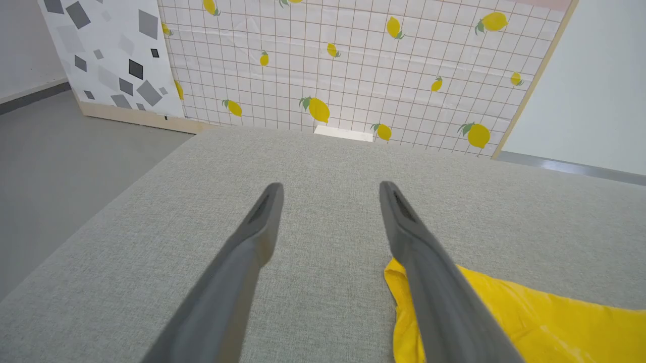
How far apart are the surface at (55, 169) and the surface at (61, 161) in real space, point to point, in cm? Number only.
5.0
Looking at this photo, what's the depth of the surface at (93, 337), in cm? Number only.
16.3
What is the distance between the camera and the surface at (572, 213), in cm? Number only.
30.2
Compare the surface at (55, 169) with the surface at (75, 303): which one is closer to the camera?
surface at (75, 303)
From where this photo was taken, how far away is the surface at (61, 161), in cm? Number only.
87.2
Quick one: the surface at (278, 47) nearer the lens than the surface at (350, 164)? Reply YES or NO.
NO
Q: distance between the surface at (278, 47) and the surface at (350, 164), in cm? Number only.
63.1
